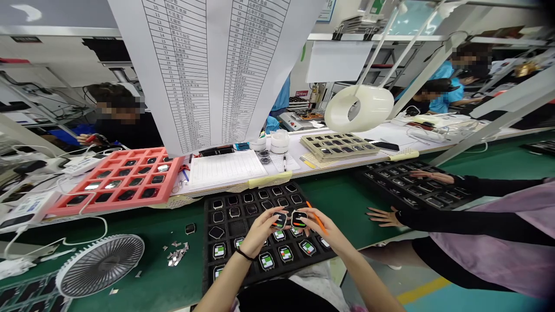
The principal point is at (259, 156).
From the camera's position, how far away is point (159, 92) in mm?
168

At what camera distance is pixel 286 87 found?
1.784m

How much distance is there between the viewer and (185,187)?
51.9 centimetres

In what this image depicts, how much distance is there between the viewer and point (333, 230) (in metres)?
0.295

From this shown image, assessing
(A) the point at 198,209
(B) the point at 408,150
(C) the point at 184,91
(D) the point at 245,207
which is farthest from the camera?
(B) the point at 408,150

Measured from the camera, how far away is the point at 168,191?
0.481 meters

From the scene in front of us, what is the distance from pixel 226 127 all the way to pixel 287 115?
1.251 metres

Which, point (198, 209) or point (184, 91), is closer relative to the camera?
point (184, 91)

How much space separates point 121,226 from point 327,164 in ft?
3.474

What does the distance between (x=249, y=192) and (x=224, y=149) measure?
0.297m

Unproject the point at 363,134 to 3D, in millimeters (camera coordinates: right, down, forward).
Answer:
(611, -174, 814)

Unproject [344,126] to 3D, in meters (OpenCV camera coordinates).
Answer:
(0.191, -0.092, 0.312)

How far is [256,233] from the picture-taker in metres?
0.300

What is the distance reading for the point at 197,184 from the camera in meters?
0.527

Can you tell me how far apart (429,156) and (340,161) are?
798 mm

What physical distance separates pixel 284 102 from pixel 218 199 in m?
1.923

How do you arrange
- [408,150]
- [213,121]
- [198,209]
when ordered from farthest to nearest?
[408,150], [198,209], [213,121]

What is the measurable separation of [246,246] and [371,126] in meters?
0.420

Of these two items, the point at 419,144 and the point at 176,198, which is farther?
the point at 419,144

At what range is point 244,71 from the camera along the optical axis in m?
0.212

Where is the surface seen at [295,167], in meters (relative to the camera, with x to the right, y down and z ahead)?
(0.155, 0.058, 0.605)

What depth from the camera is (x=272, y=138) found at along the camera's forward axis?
655mm

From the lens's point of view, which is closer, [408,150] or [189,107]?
[189,107]
